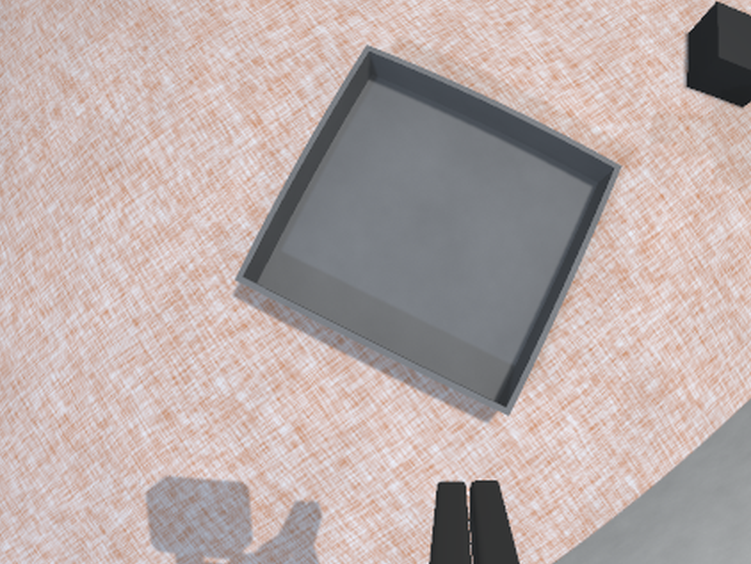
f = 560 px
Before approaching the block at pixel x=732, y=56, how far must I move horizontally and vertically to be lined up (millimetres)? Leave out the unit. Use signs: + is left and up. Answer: -222, 122
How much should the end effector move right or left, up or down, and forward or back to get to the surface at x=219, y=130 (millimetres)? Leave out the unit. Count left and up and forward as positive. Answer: 168, 53, 324
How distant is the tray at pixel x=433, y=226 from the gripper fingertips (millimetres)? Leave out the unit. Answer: 290
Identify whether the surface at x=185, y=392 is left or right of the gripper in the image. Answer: left
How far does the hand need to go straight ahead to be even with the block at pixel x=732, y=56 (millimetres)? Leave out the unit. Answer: 313
